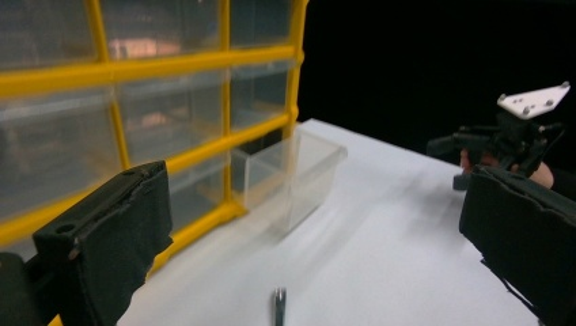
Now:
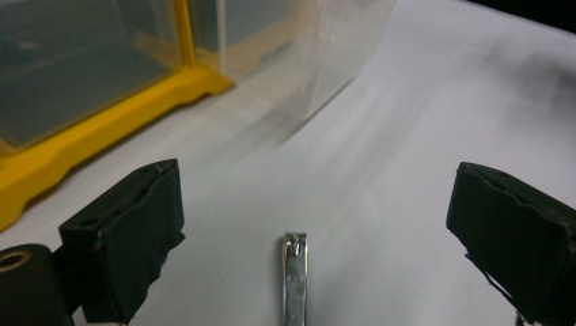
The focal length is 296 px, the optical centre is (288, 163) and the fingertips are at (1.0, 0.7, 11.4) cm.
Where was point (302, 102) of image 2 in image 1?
[286, 221]
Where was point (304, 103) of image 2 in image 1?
[287, 221]
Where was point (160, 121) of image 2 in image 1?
[209, 232]
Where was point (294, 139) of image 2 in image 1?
[282, 243]
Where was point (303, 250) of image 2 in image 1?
[284, 298]
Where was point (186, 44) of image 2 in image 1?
[227, 189]
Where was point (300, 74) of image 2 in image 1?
[286, 203]
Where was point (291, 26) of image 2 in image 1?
[283, 175]
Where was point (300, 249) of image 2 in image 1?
[282, 297]
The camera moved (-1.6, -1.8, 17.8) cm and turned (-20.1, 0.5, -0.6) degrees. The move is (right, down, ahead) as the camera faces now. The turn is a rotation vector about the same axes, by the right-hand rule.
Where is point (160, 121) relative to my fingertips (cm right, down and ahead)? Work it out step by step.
Same point in image 1: (209, 232)
Lens distortion: small
Without the rotation = (209, 232) rotated by (20.1, -0.5, 0.6) degrees = (208, 126)
Shift in x = 208 − 160 = 48 px
Pixels from centre = 208 − 288 = -80 px
Depth = (focal length × move right − pixels from centre × move ahead) ÷ shift = (296 × (-1.6) − (-80) × 17.8) ÷ 48 = (-473.6 − (-1424)) ÷ 48 = 950.4 ÷ 48 = 19.8 cm
Right of the camera = (x − centre x) × depth ÷ focal length = (160 − 288) × 19.8 ÷ 296 = -8.6 cm
Down from the camera = (y − centre y) × depth ÷ focal length = (121 − 163) × 19.8 ÷ 296 = -2.8 cm
From the fingertips = (right, down, depth) − fingertips = (-8.6, -2.8, 19.8) − (1.0, 0.7, 11.4) = (-9.6, -3.5, 8.4) cm
Would closing now pinch that exact spot? no
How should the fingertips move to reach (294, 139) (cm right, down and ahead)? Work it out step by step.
Same point in image 1: (282, 243)
Lens distortion: small
Without the rotation = (282, 243) rotated by (20.1, -0.5, 0.6) degrees = (279, 137)
Shift in x = 279 − 294 = -15 px
Pixels from centre = 279 − 288 = -9 px
Depth = (focal length × move right − pixels from centre × move ahead) ÷ shift = (296 × (-1.6) − (-9) × 17.8) ÷ (-15) = (-473.6 − (-160.2)) ÷ (-15) = -313.4 ÷ (-15) = 20.9 cm
Right of the camera = (x − centre x) × depth ÷ focal length = (294 − 288) × 20.9 ÷ 296 = 0.4 cm
Down from the camera = (y − centre y) × depth ÷ focal length = (139 − 163) × 20.9 ÷ 296 = -1.7 cm
From the fingertips = (right, down, depth) − fingertips = (0.4, -1.7, 20.9) − (1.0, 0.7, 11.4) = (-0.6, -2.4, 9.5) cm
Would closing now pinch that exact spot? no
